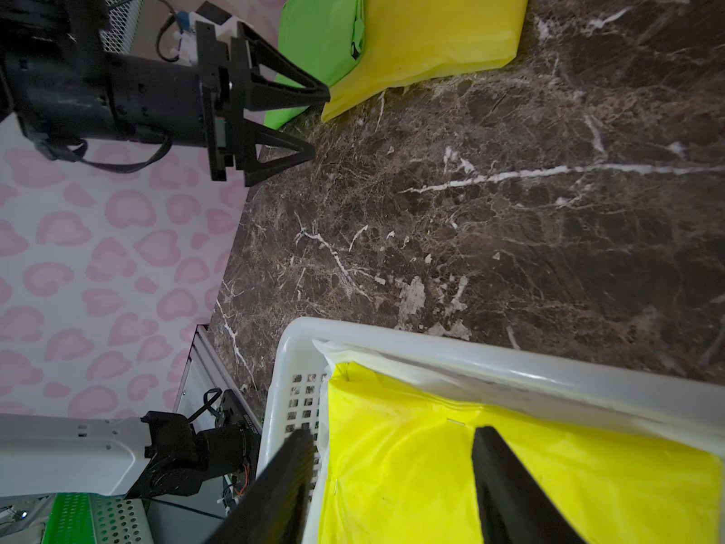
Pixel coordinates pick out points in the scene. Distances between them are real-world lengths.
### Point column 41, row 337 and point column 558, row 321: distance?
0.783 meters

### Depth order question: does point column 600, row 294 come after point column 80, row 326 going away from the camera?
nope

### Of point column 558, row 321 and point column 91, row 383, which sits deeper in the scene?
point column 91, row 383

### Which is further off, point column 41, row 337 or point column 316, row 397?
point column 41, row 337

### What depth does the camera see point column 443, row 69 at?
0.321 meters

